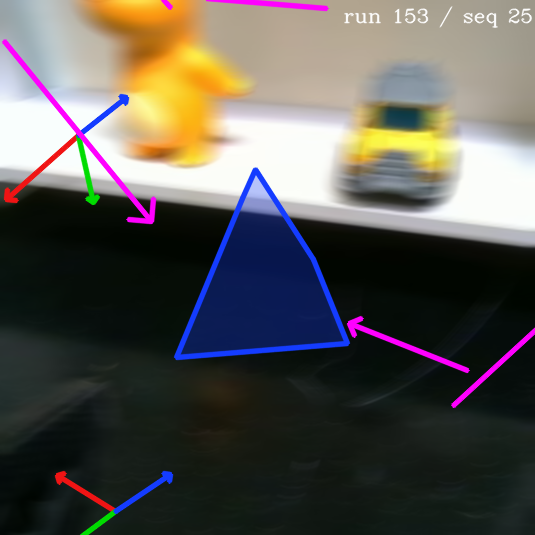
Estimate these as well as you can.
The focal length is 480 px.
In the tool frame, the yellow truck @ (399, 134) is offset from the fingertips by one inch to the right, one inch up and eight inches forward.
